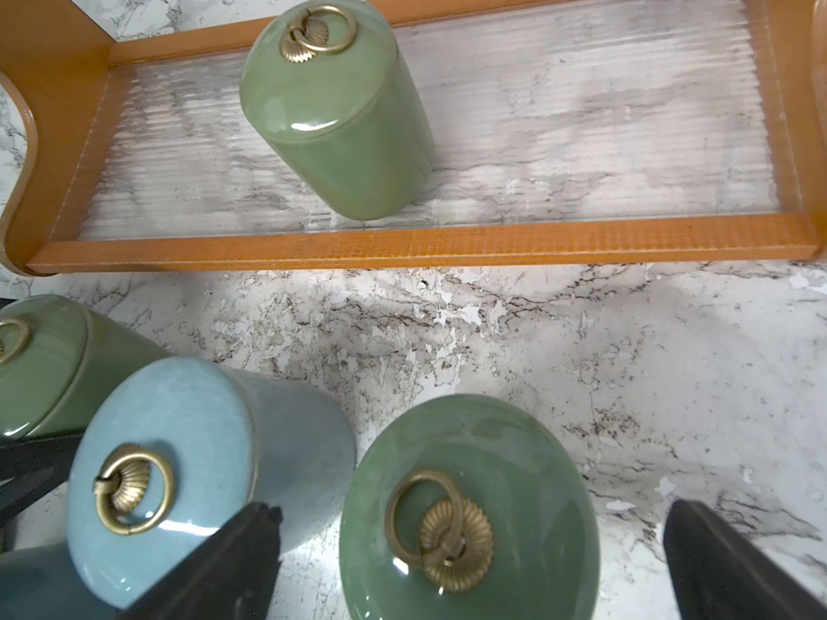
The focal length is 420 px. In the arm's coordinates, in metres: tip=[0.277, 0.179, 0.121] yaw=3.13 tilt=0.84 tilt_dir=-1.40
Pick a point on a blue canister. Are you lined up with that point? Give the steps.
Blue canister: at (205, 439)
Going straight down, the gripper lands at: (476, 521)
Error right in the image ≈ -0.092 m
Error up in the image ≈ 0.019 m
Image right, in the arm's axes = (cos(yaw), sin(yaw)) = (cos(3.13), sin(3.13)) = (-1.000, 0.012)
Image up, in the arm's axes = (-sin(yaw), cos(yaw)) = (-0.012, -1.000)
Move = error right × image right + error up × image up = -0.092 × (-1.000, 0.012) + 0.019 × (-0.012, -1.000) = (0.092, -0.020) m
Target = tip + move = (0.277, 0.179) + (0.092, -0.020) = (0.369, 0.159) m
Length of the move = √(0.092² + (-0.020)²) = 0.094 m
Lined up (within 0.02 m)? 0.094 ≥ 0.02, so no
